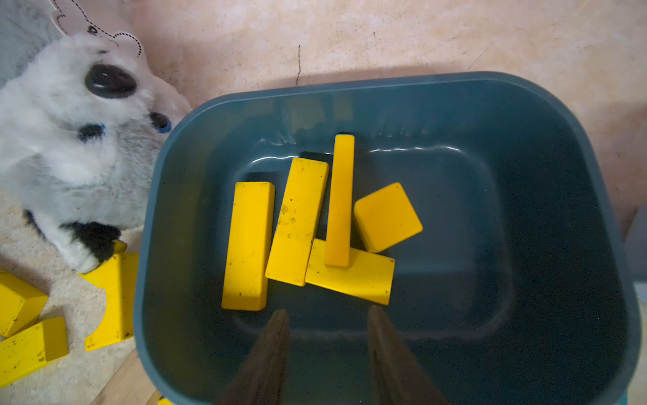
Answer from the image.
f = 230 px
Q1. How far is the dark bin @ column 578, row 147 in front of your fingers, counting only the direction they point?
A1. 2.2 in.

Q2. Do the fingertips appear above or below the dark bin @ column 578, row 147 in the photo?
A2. Below.

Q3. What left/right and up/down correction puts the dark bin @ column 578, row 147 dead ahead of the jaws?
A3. Right: 5.1 in, then up: 2.3 in.

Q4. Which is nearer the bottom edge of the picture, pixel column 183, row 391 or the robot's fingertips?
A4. Pixel column 183, row 391.

